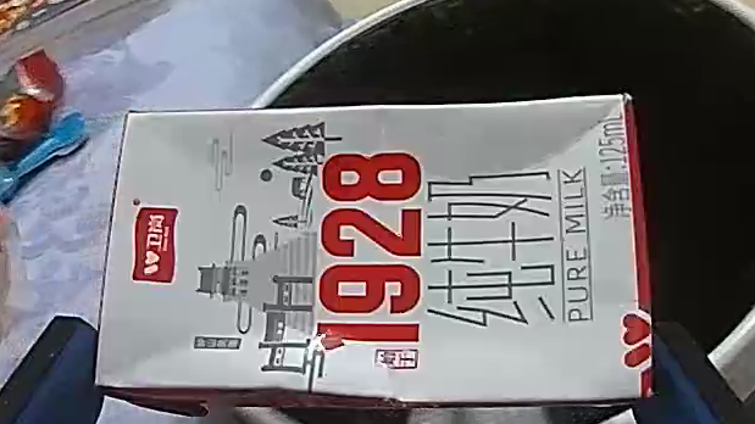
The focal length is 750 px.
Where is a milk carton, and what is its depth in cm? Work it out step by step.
Location: (384, 256)
Opposite edges: (376, 105), (376, 402)
Size in the image = 402 − 105 = 297 px
Actual size ≈ 4.5 cm
Depth = focal length × actual size / size in the image = 750 × 4.5 / 297 = 11.4 cm
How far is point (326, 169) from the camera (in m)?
0.116
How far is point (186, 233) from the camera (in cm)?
11.6
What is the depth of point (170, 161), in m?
0.121
